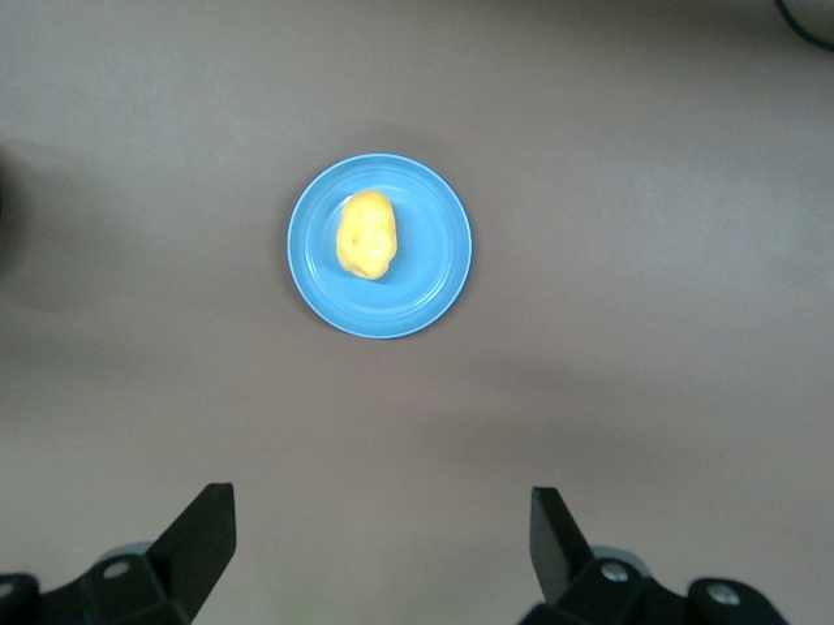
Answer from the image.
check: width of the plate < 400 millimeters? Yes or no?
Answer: Yes
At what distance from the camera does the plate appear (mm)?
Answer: About 566 millimeters
